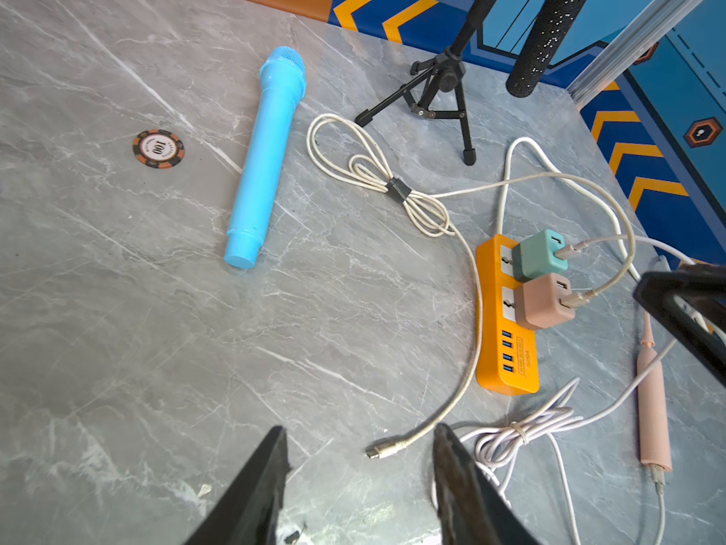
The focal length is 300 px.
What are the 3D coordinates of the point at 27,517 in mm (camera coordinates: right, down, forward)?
(-188, 129, 173)

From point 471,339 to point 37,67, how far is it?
0.469 m

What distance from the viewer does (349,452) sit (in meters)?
0.244

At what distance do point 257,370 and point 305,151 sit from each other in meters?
0.221

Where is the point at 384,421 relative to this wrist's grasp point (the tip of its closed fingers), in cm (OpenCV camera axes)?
(1.8, 7.0, 16.6)

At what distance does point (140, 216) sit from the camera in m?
0.250

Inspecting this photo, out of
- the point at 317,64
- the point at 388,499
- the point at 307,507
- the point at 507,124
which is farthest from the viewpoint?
the point at 507,124

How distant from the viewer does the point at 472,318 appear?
336 mm

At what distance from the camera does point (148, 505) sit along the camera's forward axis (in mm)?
192

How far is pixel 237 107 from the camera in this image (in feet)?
1.065

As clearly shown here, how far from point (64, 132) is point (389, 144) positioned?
1.045 feet

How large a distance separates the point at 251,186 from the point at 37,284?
15.9cm

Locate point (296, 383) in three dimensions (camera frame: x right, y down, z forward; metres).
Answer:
(-0.054, 0.084, 0.248)

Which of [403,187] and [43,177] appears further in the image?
[403,187]

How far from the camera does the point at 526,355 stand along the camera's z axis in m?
0.304

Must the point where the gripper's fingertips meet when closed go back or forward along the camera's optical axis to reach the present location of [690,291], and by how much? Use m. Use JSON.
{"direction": "forward", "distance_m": 0.047}

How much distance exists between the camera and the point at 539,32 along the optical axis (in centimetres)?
35.1

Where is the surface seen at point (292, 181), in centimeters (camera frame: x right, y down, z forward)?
(-7.4, -8.9, 31.6)

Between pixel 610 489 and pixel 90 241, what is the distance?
525 mm

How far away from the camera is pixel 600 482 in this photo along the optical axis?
1.047 ft

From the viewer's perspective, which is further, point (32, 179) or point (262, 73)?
point (262, 73)

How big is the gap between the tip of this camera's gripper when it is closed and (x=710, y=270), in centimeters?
17.5

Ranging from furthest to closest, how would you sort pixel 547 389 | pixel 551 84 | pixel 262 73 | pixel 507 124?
pixel 551 84
pixel 507 124
pixel 547 389
pixel 262 73

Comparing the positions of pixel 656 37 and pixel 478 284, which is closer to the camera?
pixel 478 284

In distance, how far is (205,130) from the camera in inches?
11.86

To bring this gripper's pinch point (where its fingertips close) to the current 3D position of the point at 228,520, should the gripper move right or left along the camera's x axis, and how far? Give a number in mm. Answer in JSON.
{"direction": "left", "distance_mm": 26}

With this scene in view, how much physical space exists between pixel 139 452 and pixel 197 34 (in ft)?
1.286
